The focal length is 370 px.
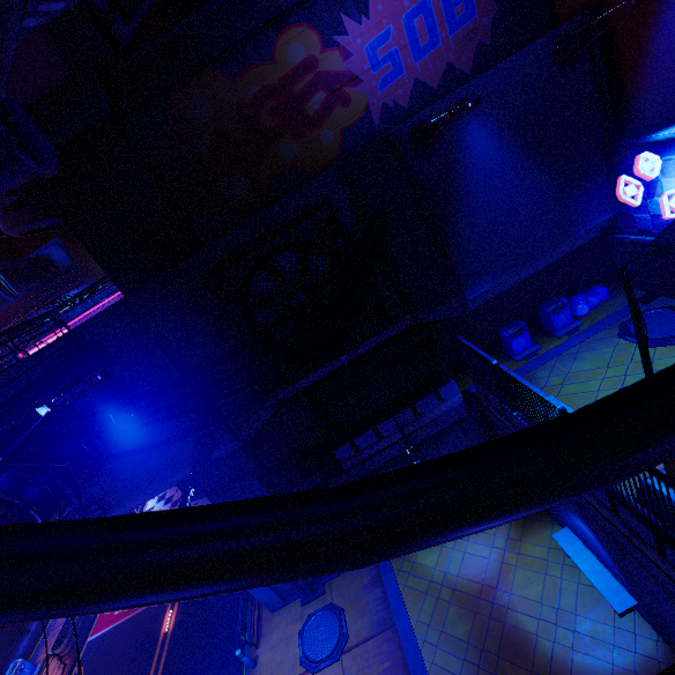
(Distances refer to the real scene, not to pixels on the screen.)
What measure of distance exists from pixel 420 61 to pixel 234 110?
232 inches

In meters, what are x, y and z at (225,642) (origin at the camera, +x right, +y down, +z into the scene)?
(-4.74, 12.94, 15.32)

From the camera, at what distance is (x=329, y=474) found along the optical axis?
1376cm

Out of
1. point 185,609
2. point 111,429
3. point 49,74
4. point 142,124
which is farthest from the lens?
point 185,609

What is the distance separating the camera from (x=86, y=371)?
935 centimetres

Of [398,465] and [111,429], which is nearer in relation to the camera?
[111,429]

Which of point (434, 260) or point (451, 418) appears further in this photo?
point (451, 418)

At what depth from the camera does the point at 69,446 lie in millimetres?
8048

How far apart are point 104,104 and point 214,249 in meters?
4.70

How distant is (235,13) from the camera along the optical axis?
10432 millimetres

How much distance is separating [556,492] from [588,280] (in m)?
17.4

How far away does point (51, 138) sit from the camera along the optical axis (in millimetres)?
10472

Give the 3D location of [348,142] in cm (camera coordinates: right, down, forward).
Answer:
(35, -622, 1204)

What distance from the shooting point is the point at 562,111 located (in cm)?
1044

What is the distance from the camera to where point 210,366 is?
8693 mm

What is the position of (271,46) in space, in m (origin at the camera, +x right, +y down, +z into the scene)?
(-1.92, -8.37, 10.92)

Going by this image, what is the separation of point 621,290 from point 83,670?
30073 mm

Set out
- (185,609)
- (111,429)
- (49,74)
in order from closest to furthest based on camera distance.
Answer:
(111,429)
(49,74)
(185,609)

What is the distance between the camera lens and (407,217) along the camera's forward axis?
11110 millimetres

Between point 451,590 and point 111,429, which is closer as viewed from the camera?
point 111,429

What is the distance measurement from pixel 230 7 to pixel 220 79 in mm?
1698

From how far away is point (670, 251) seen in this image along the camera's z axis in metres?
5.22

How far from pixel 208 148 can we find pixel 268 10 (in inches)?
157
